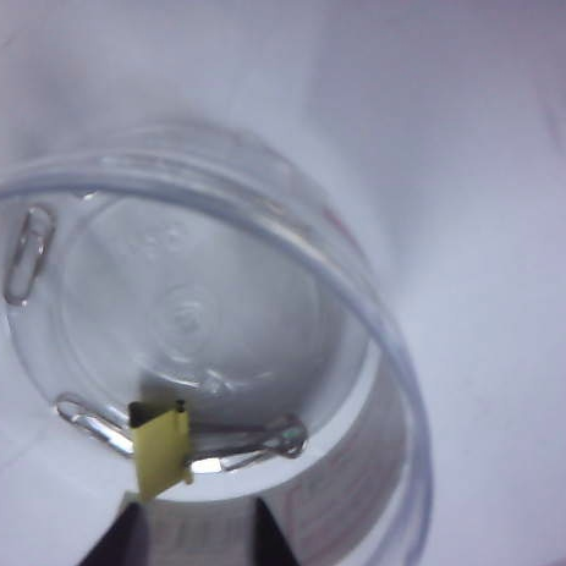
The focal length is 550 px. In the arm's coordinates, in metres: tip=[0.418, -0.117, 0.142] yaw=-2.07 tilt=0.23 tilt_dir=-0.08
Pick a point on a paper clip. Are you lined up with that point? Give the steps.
Paper clip: at (27, 256)
Spot straight below the gripper: (239, 378)
Error right in the image ~ -0.053 m
Error up in the image ~ 0.031 m
Image right, in the arm's axes = (cos(yaw), sin(yaw)) = (cos(-2.07), sin(-2.07)) = (-0.479, -0.878)
Image up, in the arm's axes = (-sin(yaw), cos(yaw)) = (0.878, -0.479)
Move = error right * image right + error up * image up = -0.053 * (-0.479, -0.878) + 0.031 * (0.878, -0.479) = (0.053, 0.032) m
Target = tip + move = (0.418, -0.117) + (0.053, 0.032) = (0.471, -0.085) m
Distance to move = sqrt(0.053**2 + 0.032**2) = 0.062 m
Lined up (within 0.02 m)? 0.062 >= 0.02, so no
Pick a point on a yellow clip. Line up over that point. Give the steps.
Yellow clip: at (160, 446)
Spot straight below the gripper: (239, 378)
Error right in the image ~ -0.017 m
Error up in the image ~ -0.014 m
Image right, in the arm's axes = (cos(yaw), sin(yaw)) = (cos(-2.07), sin(-2.07)) = (-0.479, -0.878)
Image up, in the arm's axes = (-sin(yaw), cos(yaw)) = (0.878, -0.479)
Move = error right * image right + error up * image up = -0.017 * (-0.479, -0.878) + (-0.014) * (0.878, -0.479) = (-0.004, 0.022) m
Target = tip + move = (0.418, -0.117) + (-0.004, 0.022) = (0.414, -0.095) m
Distance to move = sqrt((-0.004)**2 + 0.022**2) = 0.022 m
Lined up to begin with (within 0.02 m)? 0.022 >= 0.02, so no
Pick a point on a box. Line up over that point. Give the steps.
Box: at (366, 318)
Spot straight below the gripper: (239, 378)
Error right in the image ~ 0.032 m
Error up in the image ~ 0.019 m
Image right, in the arm's axes = (cos(yaw), sin(yaw)) = (cos(-2.07), sin(-2.07)) = (-0.479, -0.878)
Image up, in the arm's axes = (-sin(yaw), cos(yaw)) = (0.878, -0.479)
Move = error right * image right + error up * image up = 0.032 * (-0.479, -0.878) + 0.019 * (0.878, -0.479) = (0.001, -0.037) m
Target = tip + move = (0.418, -0.117) + (0.001, -0.037) = (0.419, -0.154) m
Distance to move = sqrt(0.001**2 + (-0.037)**2) = 0.037 m
Lined up to begin with (within 0.02 m)? 0.037 >= 0.02, so no
